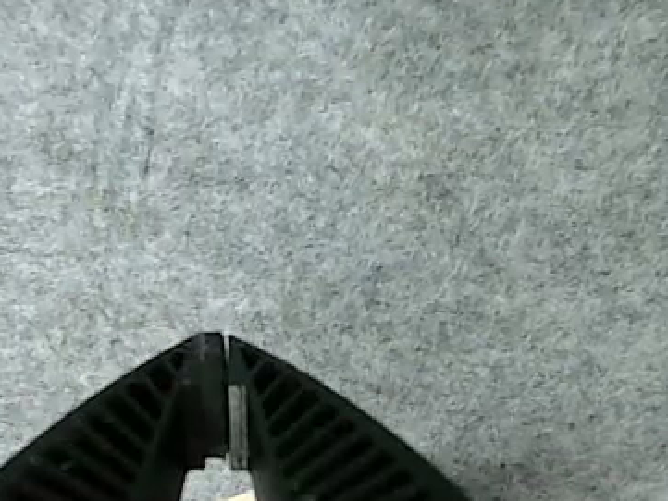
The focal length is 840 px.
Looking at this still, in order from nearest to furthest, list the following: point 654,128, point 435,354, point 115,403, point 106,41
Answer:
1. point 115,403
2. point 106,41
3. point 654,128
4. point 435,354

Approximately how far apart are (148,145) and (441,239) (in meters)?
0.077

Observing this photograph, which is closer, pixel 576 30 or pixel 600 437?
pixel 576 30

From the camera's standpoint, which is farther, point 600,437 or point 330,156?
point 600,437

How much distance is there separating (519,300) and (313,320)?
0.055 m

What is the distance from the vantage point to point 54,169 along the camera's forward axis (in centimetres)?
19.4

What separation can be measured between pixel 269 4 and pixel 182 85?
0.027 metres

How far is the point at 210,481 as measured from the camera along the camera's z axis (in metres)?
0.252

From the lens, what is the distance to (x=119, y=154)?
0.194m

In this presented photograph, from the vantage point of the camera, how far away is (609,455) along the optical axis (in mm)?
266

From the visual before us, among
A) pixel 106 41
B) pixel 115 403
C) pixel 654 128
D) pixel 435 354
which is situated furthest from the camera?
pixel 435 354

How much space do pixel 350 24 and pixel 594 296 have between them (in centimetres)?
10.2

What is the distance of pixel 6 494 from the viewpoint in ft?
0.298

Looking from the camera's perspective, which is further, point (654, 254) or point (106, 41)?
point (654, 254)

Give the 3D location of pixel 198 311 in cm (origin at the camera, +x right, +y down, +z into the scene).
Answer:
(-3.6, 1.6, 22.1)

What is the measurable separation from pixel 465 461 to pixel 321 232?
95 millimetres

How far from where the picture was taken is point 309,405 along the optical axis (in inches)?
4.43

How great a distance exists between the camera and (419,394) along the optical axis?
0.804 ft

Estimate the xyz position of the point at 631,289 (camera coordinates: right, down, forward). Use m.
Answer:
(0.078, 0.010, 0.231)

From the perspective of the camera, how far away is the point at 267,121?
0.634 ft

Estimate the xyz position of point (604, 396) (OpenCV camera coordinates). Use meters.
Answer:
(0.077, 0.042, 0.252)

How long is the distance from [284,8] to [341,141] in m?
0.035

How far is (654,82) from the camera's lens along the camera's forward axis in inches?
7.80
